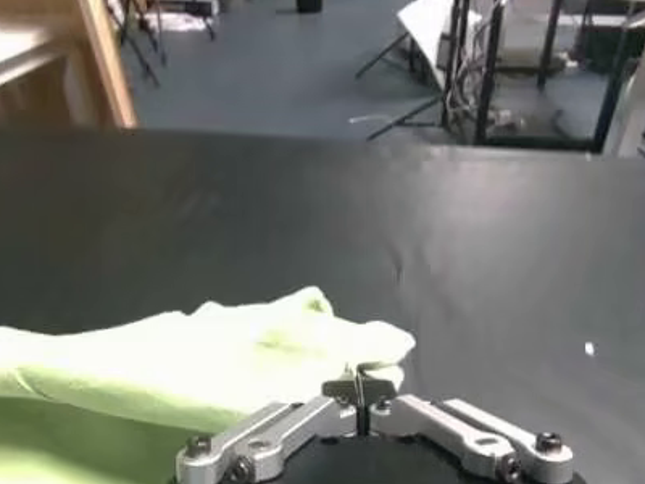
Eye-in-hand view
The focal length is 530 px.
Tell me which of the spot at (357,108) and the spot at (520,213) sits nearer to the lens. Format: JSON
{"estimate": "spot at (520,213)"}

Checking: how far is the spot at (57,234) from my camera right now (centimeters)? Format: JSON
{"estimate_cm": 43.6}

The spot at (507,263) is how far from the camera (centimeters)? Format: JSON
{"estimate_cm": 38.6}

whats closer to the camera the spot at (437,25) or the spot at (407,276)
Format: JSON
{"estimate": "spot at (407,276)"}

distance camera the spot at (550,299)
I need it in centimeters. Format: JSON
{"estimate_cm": 35.2}

